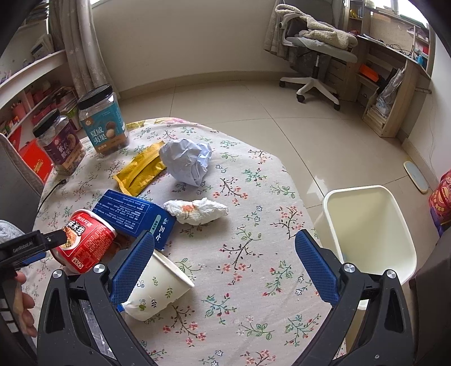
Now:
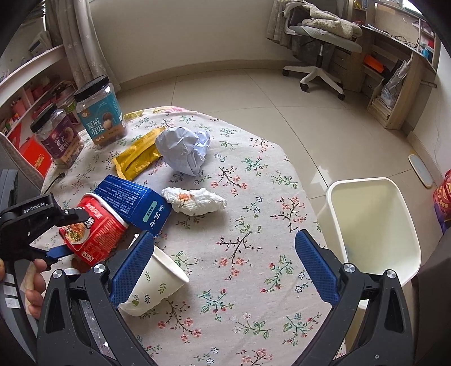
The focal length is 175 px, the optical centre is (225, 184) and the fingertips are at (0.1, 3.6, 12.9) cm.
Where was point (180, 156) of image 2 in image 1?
[184, 167]
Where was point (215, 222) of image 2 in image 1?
[218, 230]
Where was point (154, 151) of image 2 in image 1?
[157, 164]
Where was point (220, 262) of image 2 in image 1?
[223, 268]
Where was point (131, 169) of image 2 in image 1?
[135, 184]
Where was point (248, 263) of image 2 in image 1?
[249, 269]
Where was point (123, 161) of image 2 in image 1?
[125, 177]
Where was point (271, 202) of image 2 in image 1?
[270, 211]
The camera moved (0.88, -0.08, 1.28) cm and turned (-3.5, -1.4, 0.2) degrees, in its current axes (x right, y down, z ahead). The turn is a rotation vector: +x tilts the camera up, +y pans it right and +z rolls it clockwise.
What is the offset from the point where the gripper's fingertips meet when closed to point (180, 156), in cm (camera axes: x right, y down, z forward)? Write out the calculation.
In image 1: (184, 167)
Lens distortion: small
Corrected for the turn = (184, 167) rotated by (3.5, 1.4, -0.2) degrees = (188, 156)
Shift in x = 188 - 180 = 8 px, too small to triangulate
Estimated depth ≈ 24.1 cm
Right of the camera ≈ -6.5 cm
Down from the camera ≈ -3.9 cm
Offset = (right, down, depth) - fingertips = (-6.5, -3.9, 24.1) - (0.1, 3.6, 12.9) = (-6.6, -7.5, 11.2) cm
Between the fingers? no
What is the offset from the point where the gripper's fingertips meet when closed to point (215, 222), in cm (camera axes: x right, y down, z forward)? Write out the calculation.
In image 1: (218, 230)
Lens distortion: small
Corrected for the turn = (218, 230) rotated by (3.5, 1.4, -0.2) degrees = (222, 219)
Shift in x = 222 - 215 = 7 px, too small to triangulate
Estimated depth ≈ 23.0 cm
Right of the camera = (x - centre x) × depth / focal length = (215 - 225) × 23.0 / 175 = -1.3 cm
Down from the camera = (y - centre y) × depth / focal length = (222 - 184) × 23.0 / 175 = 5.0 cm
Offset = (right, down, depth) - fingertips = (-1.3, 5.0, 23.0) - (0.1, 3.6, 12.9) = (-1.4, 1.4, 10.1) cm
Between the fingers? no
